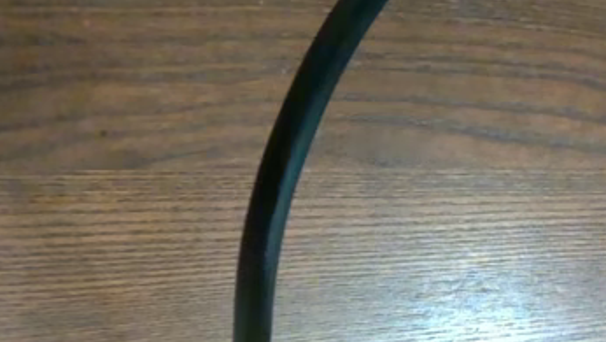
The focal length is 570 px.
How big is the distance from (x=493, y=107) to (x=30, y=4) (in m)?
0.132

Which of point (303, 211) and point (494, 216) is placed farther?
point (494, 216)

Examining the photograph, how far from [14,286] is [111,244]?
0.024 meters

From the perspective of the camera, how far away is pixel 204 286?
15.4 cm

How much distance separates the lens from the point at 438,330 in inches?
7.22

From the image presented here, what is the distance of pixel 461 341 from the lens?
0.187 m

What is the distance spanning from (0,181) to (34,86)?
23 mm

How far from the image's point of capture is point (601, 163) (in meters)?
0.198

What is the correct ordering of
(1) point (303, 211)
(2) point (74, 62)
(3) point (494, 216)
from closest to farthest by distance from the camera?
(2) point (74, 62) → (1) point (303, 211) → (3) point (494, 216)

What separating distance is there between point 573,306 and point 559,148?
6.0 cm

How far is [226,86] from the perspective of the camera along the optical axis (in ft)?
0.492

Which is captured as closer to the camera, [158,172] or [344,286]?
[158,172]

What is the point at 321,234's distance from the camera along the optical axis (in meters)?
0.164

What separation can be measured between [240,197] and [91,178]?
38 mm

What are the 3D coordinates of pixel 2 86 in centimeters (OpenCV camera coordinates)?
(-6.9, -1.9, 13.2)

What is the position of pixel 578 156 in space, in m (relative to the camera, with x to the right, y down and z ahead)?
(0.096, -0.005, 0.194)

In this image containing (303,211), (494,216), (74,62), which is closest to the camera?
(74,62)

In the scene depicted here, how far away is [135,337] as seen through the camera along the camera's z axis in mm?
150

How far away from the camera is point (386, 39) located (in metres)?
0.164

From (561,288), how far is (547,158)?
0.048 metres

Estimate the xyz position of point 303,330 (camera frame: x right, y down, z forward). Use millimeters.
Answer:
(0, 47, 166)

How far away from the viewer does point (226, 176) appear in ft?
0.502
